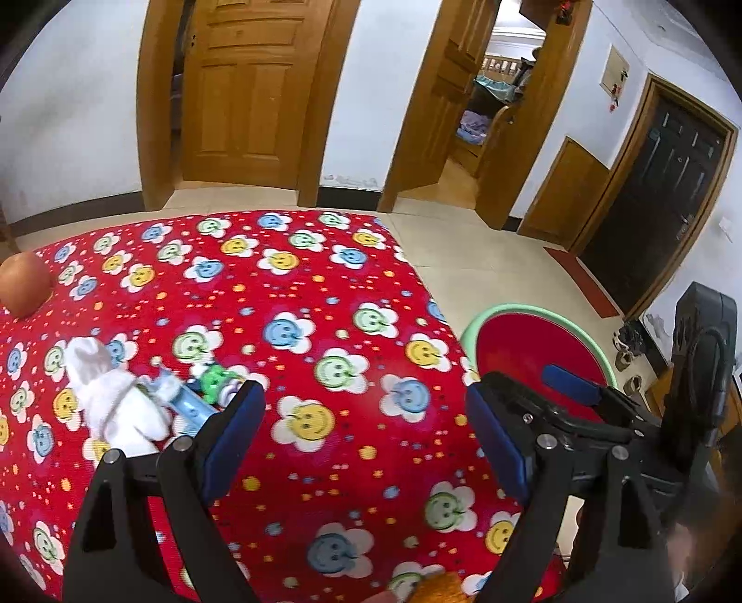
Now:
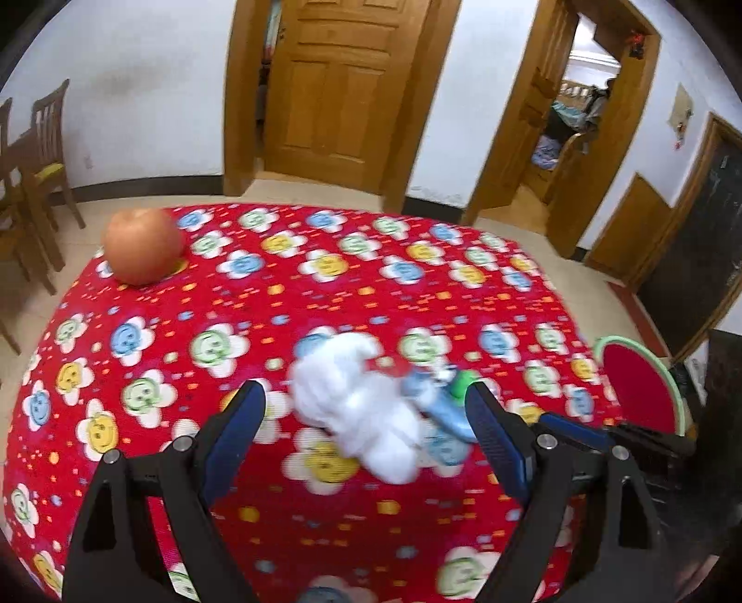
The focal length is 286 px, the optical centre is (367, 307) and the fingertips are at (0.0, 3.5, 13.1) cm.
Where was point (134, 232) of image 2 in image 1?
[12, 275]
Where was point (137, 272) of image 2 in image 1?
[20, 307]
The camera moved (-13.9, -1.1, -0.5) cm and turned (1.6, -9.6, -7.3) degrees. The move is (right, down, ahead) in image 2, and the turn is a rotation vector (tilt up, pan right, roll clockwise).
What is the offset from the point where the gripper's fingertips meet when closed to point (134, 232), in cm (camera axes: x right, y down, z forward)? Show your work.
In image 1: (12, 275)
Lens distortion: too large to triangulate
Estimated depth ≈ 16.1 cm
Right of the camera ≈ -18.2 cm
Down from the camera ≈ -5.9 cm
Offset = (right, down, depth) - fingertips = (-18.2, -5.9, 16.1) - (0.0, 3.5, 13.1) = (-18.2, -9.4, 3.0) cm
Is that point where the fingertips would close? no
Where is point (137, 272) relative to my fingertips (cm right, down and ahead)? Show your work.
In image 1: (20, 307)
Lens distortion: too large to triangulate
Estimated depth ≈ 17.3 cm
Right of the camera ≈ -18.5 cm
Down from the camera ≈ -2.8 cm
Offset = (right, down, depth) - fingertips = (-18.5, -2.8, 17.3) - (0.0, 3.5, 13.1) = (-18.5, -6.3, 4.2) cm
Is that point where the fingertips would close? no
